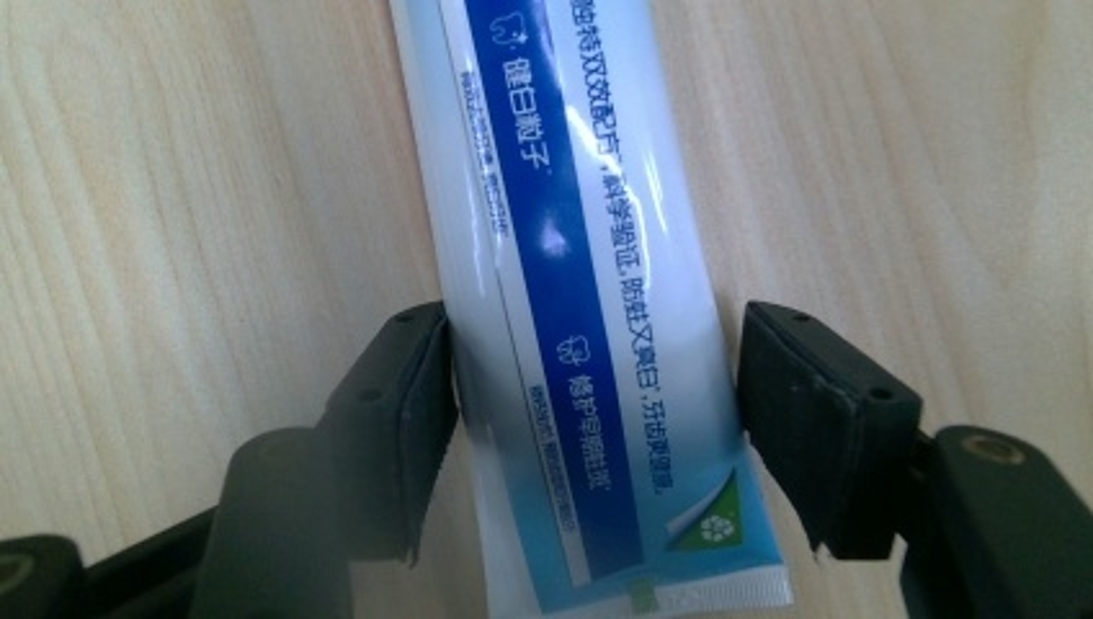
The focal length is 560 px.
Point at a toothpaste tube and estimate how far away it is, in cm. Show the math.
Location: (625, 522)
Edge pixels: (452, 324), (706, 283)
Span in pixels = sqrt((706 - 452)^2 + (324 - 283)^2) = 257 px
Actual span ≈ 3.7 cm
Depth = focal length * actual span / span in pixels = 560 * 3.7 / 257 = 8.1 cm
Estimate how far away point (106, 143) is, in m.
0.10
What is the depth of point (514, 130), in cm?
7.1
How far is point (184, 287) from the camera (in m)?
0.11
